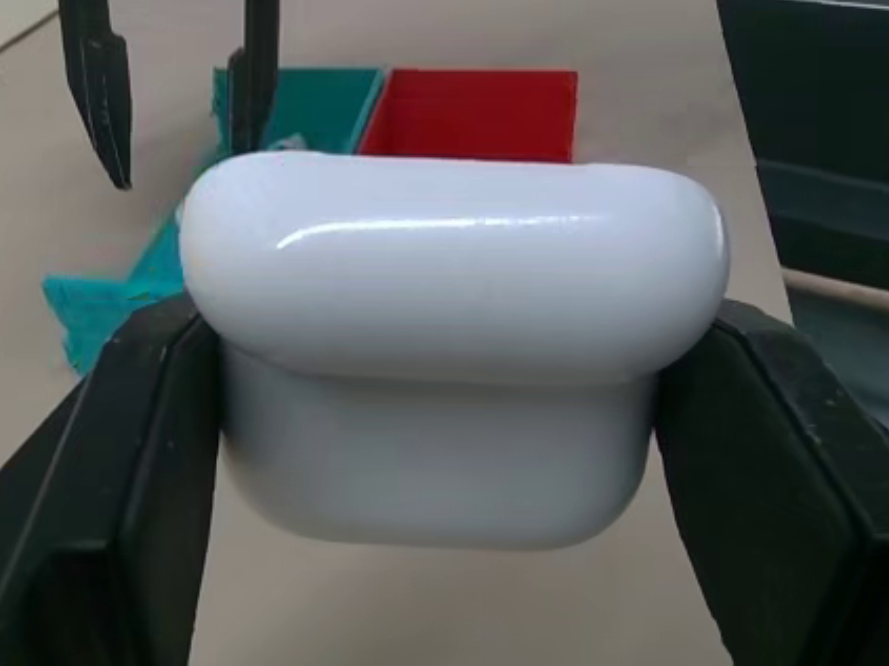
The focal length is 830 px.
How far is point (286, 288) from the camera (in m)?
0.073
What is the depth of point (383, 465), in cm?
8.8
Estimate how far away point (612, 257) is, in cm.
7.1
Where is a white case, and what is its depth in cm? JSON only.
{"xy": [450, 343], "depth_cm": 7.4}
